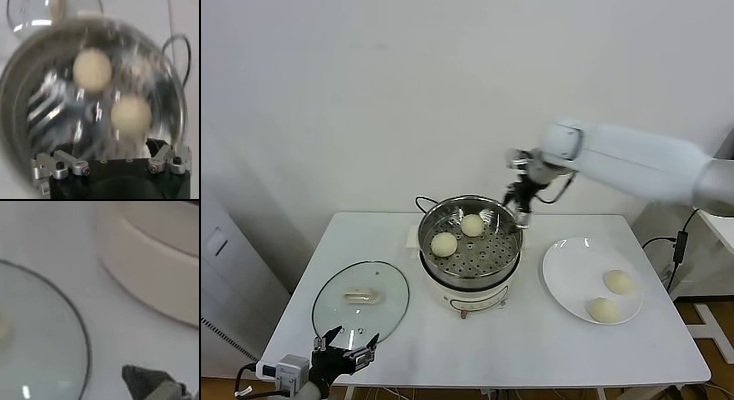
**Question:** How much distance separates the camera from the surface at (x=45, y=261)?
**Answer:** I'd estimate 50.7 cm.

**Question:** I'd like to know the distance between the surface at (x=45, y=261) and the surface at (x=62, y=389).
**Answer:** Looks like 18.8 cm.

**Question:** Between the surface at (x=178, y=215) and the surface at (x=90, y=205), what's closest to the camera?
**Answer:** the surface at (x=178, y=215)

